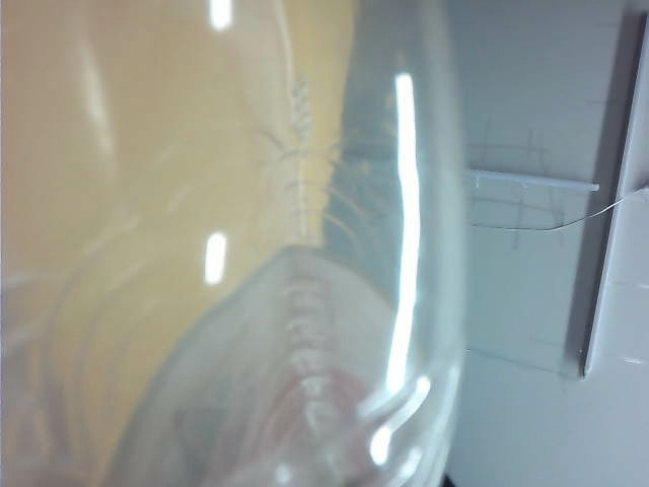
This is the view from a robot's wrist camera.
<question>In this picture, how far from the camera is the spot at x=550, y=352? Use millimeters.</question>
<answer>1567</answer>
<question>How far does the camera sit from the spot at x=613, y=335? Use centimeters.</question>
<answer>149.6</answer>
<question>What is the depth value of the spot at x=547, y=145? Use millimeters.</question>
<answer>1585</answer>
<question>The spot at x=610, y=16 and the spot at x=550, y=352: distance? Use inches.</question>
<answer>44.5</answer>
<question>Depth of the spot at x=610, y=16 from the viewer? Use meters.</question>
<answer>1.516</answer>
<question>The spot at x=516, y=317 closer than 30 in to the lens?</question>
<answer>No.</answer>
